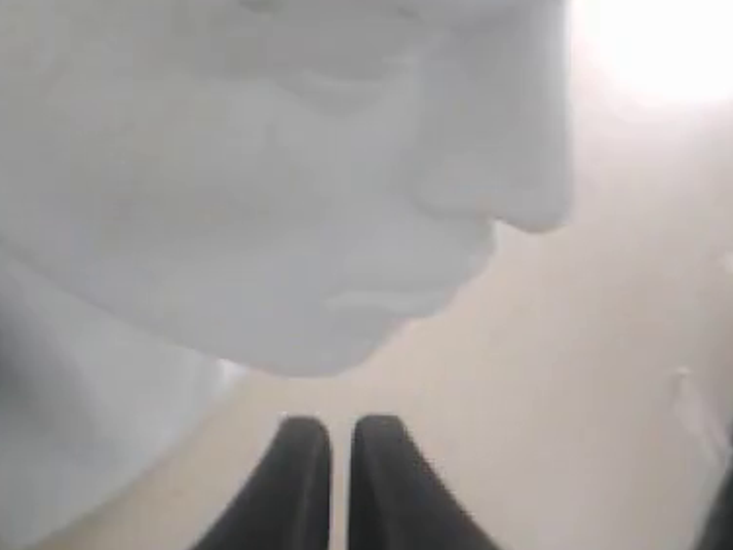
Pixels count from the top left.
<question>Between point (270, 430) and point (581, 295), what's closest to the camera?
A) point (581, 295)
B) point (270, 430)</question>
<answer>B</answer>
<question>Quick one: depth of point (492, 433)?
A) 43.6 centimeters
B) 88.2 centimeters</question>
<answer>A</answer>
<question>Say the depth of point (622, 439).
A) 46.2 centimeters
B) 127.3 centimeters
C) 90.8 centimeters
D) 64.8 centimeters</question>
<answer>A</answer>
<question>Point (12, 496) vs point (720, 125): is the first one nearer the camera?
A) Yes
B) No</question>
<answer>A</answer>
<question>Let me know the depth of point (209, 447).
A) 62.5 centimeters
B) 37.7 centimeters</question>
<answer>B</answer>
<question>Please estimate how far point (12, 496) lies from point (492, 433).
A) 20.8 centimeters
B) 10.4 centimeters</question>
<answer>A</answer>
